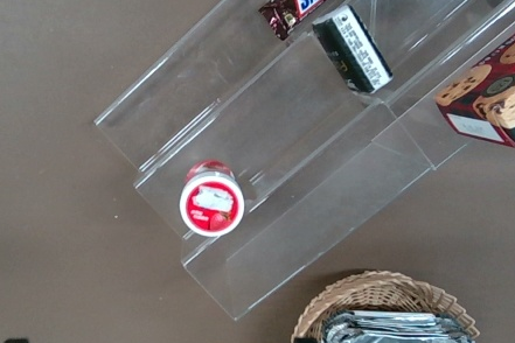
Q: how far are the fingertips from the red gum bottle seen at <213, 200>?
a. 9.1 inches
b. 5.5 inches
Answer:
a.
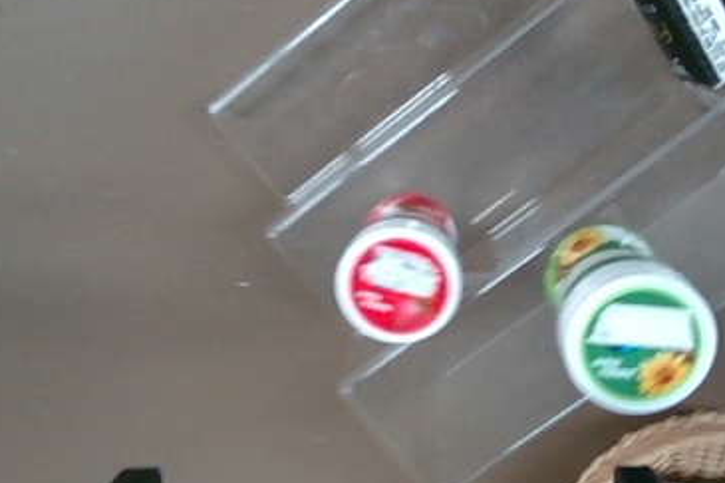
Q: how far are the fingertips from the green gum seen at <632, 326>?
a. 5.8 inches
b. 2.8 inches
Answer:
a.
